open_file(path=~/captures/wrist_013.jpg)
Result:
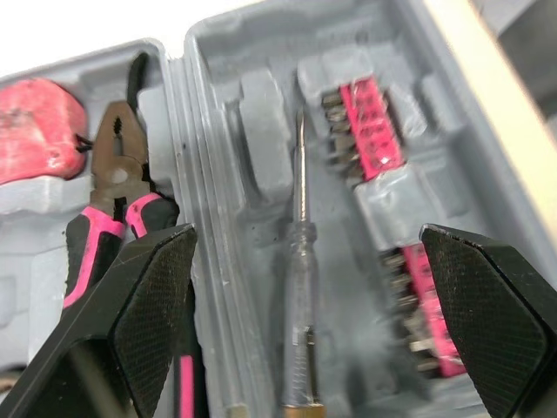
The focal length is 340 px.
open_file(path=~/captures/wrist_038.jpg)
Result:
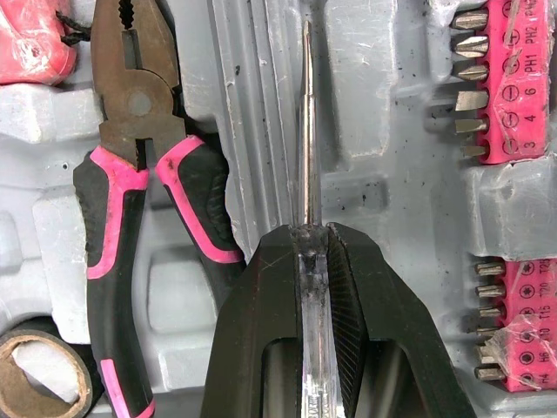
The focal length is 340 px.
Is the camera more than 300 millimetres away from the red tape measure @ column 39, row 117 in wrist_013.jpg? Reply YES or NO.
NO
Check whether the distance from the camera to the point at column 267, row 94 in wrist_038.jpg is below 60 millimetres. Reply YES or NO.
NO
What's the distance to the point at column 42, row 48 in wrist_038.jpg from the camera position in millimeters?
Depth: 106 millimetres.
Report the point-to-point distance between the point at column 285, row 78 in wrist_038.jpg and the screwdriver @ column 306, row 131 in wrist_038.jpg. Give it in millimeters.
I'd say 18 millimetres.
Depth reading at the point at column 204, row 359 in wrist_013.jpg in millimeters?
Depth: 128 millimetres.
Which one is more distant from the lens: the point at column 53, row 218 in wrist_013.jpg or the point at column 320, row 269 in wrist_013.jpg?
The point at column 53, row 218 in wrist_013.jpg is the farther one.
